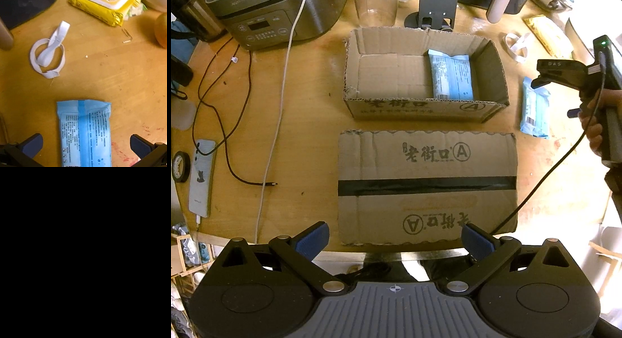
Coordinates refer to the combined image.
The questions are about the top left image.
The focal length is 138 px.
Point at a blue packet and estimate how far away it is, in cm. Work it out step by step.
Position in the image: (85, 136)
Edge pixels: (60, 136), (110, 136)
Apparent span = 110 − 60 = 50 px
True span ≈ 7.2 cm
Distance from the camera = focal length × true span ÷ apparent span = 138 × 7.2 ÷ 50 = 19.9 cm
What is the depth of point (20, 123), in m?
0.211
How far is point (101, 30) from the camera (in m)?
0.235
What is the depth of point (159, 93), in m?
0.209
